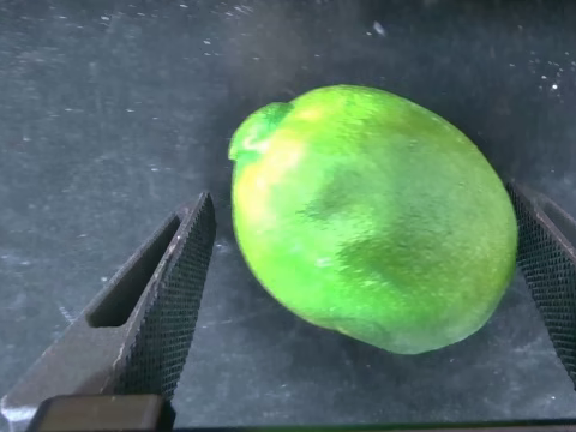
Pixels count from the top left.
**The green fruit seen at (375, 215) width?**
69 mm.

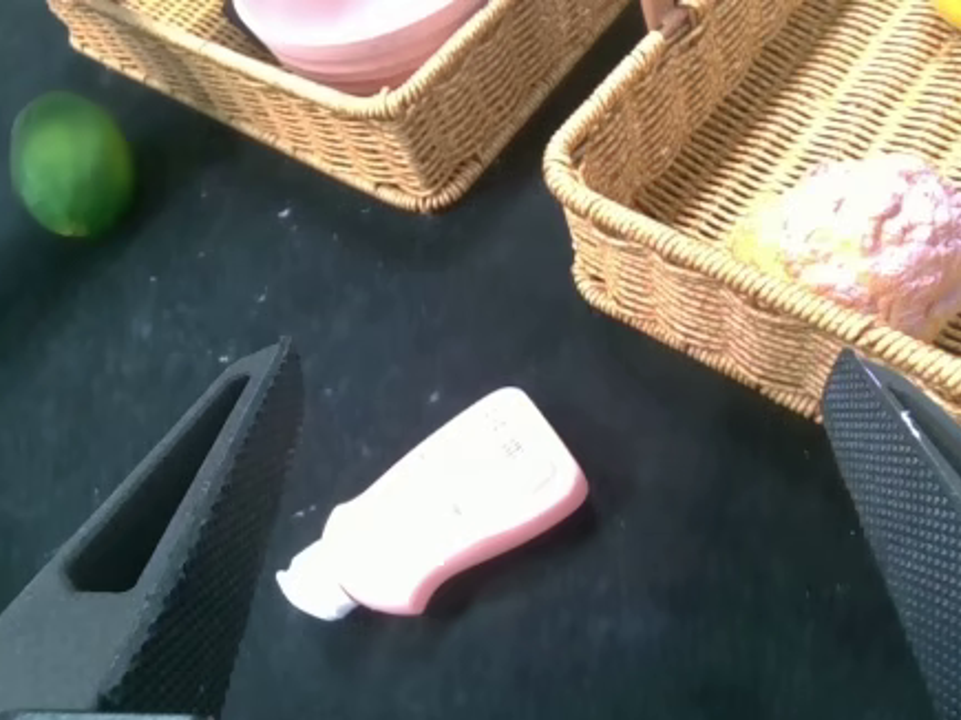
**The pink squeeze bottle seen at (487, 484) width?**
45 mm.

